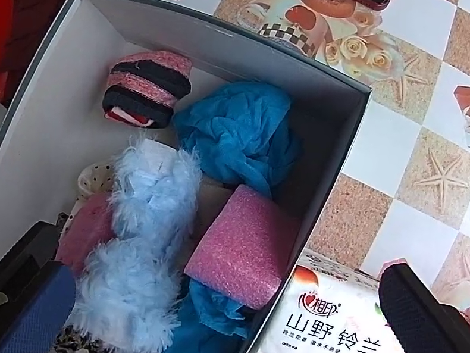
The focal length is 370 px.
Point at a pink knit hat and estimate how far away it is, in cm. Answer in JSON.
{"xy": [147, 88], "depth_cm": 25.5}
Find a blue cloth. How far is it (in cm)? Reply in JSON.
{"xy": [240, 133], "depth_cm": 22.1}
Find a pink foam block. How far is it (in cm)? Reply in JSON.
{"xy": [243, 246], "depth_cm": 18.5}
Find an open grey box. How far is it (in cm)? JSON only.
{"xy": [222, 38], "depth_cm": 21.6}
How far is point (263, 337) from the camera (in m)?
0.208
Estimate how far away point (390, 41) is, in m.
0.275
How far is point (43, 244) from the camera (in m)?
0.131
